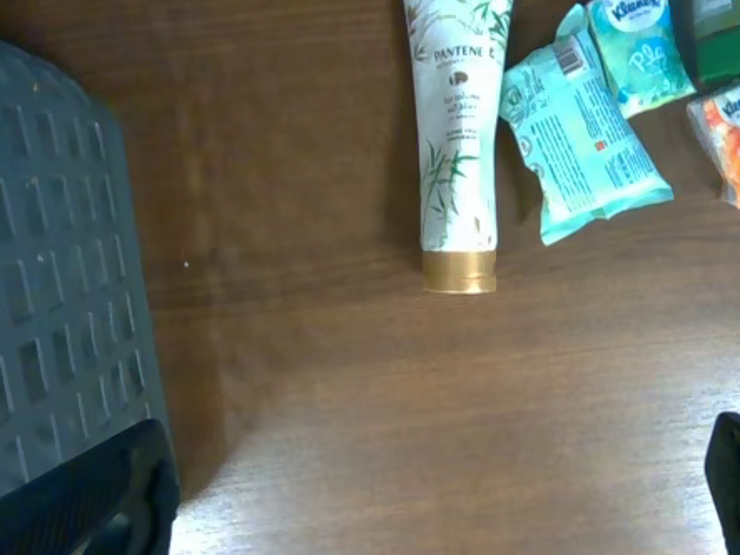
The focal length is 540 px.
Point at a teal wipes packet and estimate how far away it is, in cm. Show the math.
Pixel: (585, 156)
Opposite edges: (545, 48), (608, 218)
Apparent size = sqrt((608 - 545)^2 + (218 - 48)^2) = 181 px
Actual size: about 11.2 cm
Depth = focal length * actual size / apparent size = 540 * 11.2 / 181 = 33.4 cm
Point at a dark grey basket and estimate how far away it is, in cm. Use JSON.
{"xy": [32, 356], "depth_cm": 24.2}
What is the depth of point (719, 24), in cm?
31.4
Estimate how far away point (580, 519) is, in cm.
40.9
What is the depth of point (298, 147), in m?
0.366
